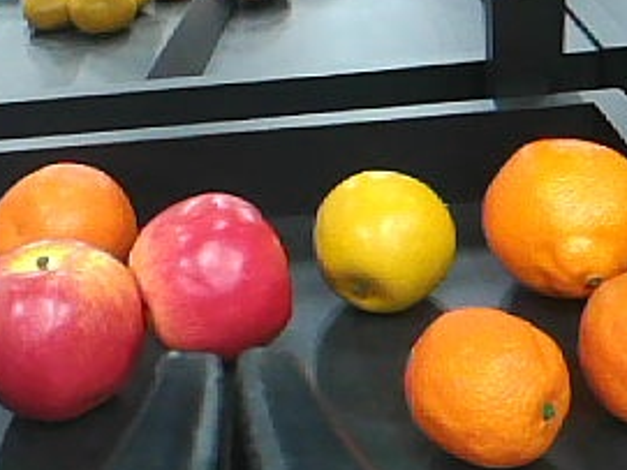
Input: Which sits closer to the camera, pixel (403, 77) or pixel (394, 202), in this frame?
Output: pixel (394, 202)
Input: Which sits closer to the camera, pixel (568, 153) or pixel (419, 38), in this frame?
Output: pixel (568, 153)
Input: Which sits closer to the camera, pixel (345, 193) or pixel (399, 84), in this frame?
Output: pixel (345, 193)
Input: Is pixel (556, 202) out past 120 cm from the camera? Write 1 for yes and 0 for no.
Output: 0
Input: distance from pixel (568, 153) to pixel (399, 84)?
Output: around 25.7 cm
